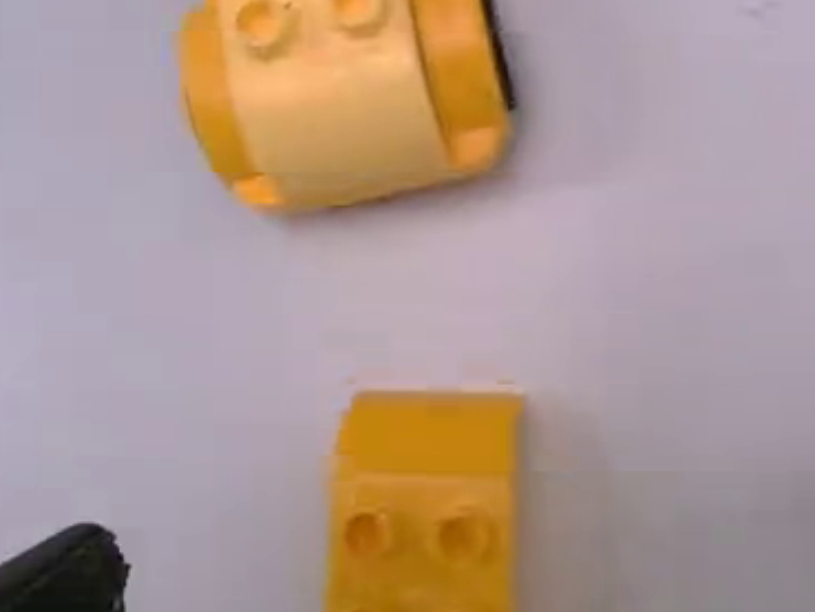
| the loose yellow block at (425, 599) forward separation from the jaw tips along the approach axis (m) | 0.03 |
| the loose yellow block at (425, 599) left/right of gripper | left |
